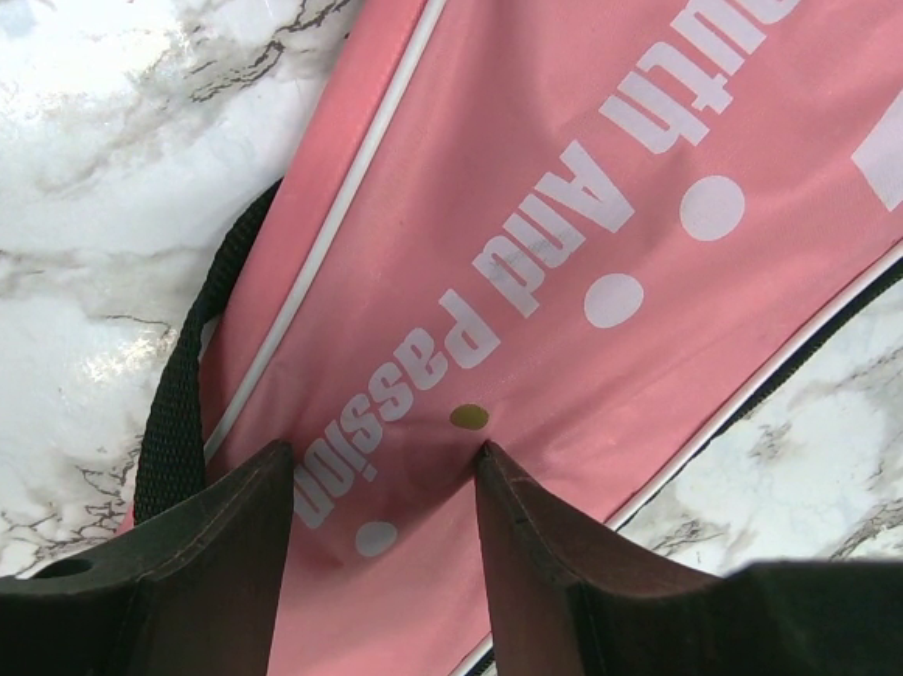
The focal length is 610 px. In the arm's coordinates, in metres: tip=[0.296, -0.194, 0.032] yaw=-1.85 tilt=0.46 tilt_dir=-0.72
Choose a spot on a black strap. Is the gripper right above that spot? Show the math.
Black strap: pixel (173, 462)
Spot straight below the gripper: (383, 453)
Gap right in the picture: about -0.050 m
Gap up in the picture: about 0.002 m
Picture right, in the arm's axes = (cos(yaw), sin(yaw)) = (cos(-1.85), sin(-1.85)) = (-0.276, -0.961)
Picture up, in the arm's axes = (-sin(yaw), cos(yaw)) = (0.961, -0.276)
Move = gap right * picture right + gap up * picture up = -0.050 * (-0.276, -0.961) + 0.002 * (0.961, -0.276) = (0.016, 0.047) m
Goal = tip + move = (0.296, -0.194) + (0.016, 0.047) = (0.312, -0.147) m
Distance to move = sqrt(0.016^2 + 0.047^2) = 0.050 m
Lined up (within 0.02 m)? 0.050 >= 0.02, so no
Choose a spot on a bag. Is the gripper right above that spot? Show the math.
Bag: pixel (563, 221)
Spot straight below the gripper: (383, 453)
Gap right in the picture: about 0.037 m
Gap up in the picture: about 0.056 m
Picture right, in the arm's axes = (cos(yaw), sin(yaw)) = (cos(-1.85), sin(-1.85)) = (-0.276, -0.961)
Picture up, in the arm's axes = (-sin(yaw), cos(yaw)) = (0.961, -0.276)
Move = gap right * picture right + gap up * picture up = 0.037 * (-0.276, -0.961) + 0.056 * (0.961, -0.276) = (0.044, -0.051) m
Goal = tip + move = (0.296, -0.194) + (0.044, -0.051) = (0.340, -0.245) m
Distance to move = sqrt(0.044^2 + (-0.051)^2) = 0.067 m
Lined up (within 0.02 m)? 0.067 >= 0.02, so no
